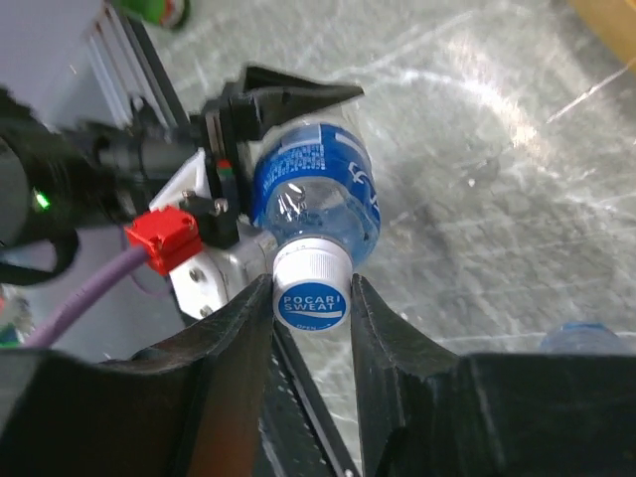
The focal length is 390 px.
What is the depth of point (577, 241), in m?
0.314
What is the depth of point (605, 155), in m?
0.304
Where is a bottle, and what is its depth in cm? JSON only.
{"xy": [314, 188], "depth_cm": 16.2}
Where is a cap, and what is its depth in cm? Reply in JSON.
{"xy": [312, 267], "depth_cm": 13.1}
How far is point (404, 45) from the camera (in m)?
0.380
